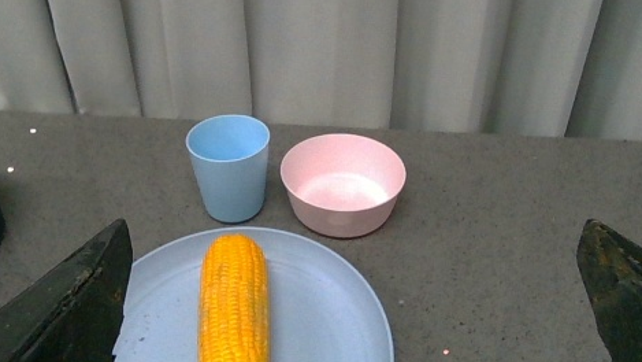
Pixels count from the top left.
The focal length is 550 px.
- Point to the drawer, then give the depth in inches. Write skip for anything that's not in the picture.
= skip
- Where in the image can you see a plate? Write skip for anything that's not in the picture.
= (326, 351)
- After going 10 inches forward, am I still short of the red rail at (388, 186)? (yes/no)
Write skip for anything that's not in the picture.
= skip
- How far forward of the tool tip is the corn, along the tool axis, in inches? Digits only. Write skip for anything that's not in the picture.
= 6.7
